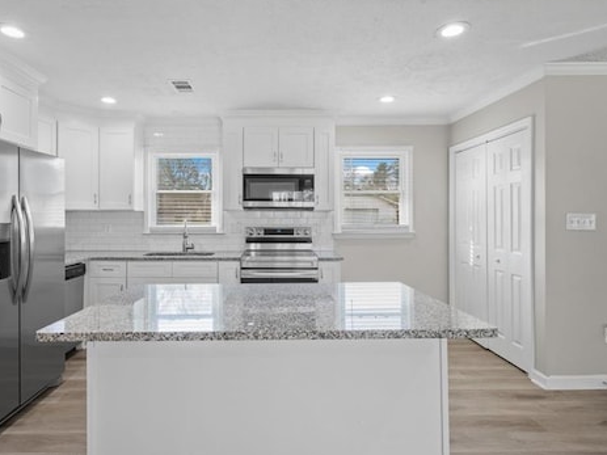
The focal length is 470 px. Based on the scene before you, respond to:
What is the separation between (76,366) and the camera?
12.9 ft

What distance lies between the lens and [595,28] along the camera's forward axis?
2.93m

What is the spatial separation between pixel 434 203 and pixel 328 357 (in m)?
3.90

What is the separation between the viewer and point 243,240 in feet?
17.2

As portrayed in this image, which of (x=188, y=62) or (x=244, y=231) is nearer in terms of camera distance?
(x=188, y=62)

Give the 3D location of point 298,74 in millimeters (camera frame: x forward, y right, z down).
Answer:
(3631, -45, -1183)

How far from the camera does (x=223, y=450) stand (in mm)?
1836

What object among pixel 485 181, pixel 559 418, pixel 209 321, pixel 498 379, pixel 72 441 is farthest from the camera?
pixel 485 181

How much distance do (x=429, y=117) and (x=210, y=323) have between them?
4.34m

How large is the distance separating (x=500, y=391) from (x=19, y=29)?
3.99m

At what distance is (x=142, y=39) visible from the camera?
113 inches

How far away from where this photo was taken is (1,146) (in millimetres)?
2656

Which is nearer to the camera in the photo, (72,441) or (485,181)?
(72,441)

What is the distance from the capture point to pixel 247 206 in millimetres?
4802

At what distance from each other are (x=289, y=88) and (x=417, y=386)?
2865 millimetres

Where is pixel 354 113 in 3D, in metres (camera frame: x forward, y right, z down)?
(5.05, 0.53, -1.21)

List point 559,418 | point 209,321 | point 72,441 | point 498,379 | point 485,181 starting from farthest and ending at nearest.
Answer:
point 485,181 > point 498,379 > point 559,418 > point 72,441 > point 209,321

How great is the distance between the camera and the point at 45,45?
2.92 m

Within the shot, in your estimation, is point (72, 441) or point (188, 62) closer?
point (72, 441)

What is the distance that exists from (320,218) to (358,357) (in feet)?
11.4

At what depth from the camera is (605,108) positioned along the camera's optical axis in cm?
365

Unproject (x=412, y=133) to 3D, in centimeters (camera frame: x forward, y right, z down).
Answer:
(543, 122, -107)

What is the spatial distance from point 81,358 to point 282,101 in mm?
3028
